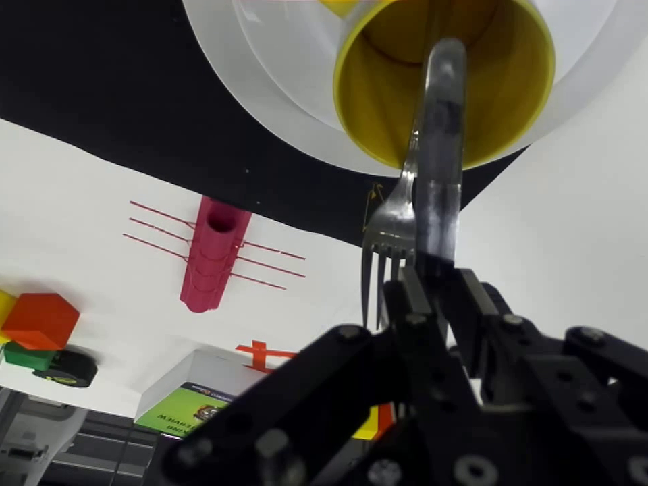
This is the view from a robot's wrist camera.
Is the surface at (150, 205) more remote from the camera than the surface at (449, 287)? yes
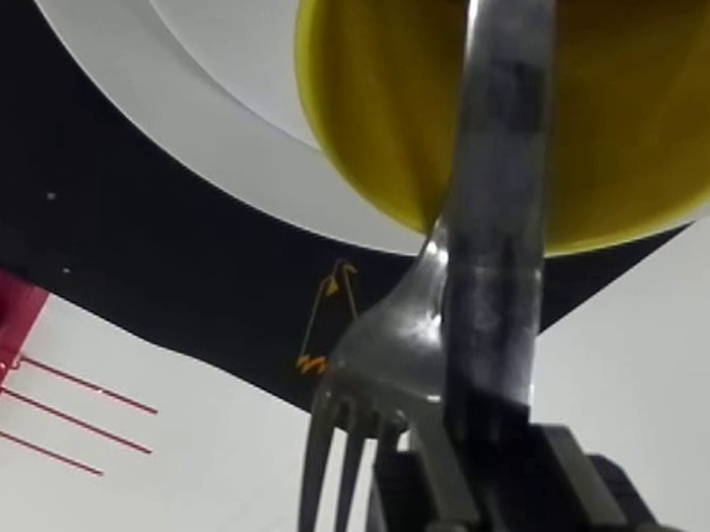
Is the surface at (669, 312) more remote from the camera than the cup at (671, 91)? yes
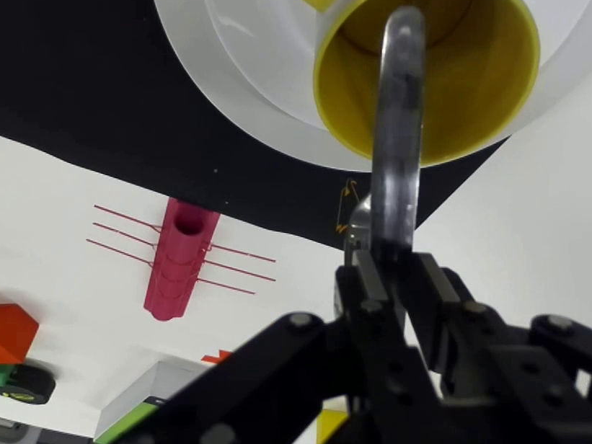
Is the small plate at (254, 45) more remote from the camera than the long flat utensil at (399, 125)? yes
